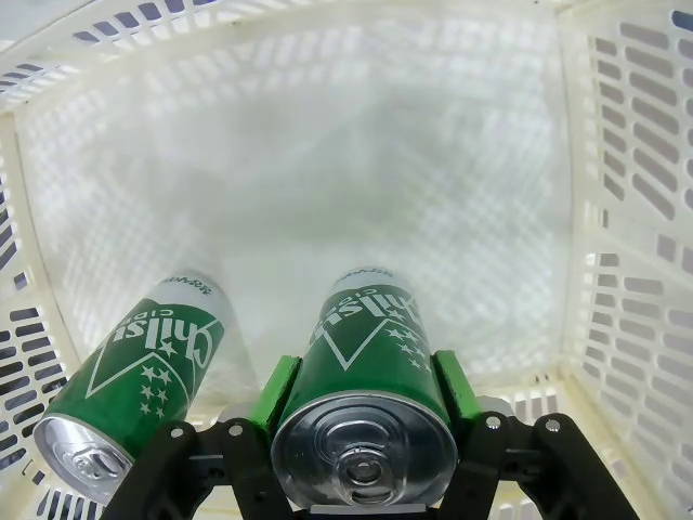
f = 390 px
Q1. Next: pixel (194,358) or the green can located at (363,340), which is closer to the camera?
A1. The green can located at (363,340)

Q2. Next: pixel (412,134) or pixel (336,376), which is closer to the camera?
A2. Pixel (336,376)

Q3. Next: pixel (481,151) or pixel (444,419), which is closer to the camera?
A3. Pixel (444,419)

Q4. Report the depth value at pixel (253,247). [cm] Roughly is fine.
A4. 22cm

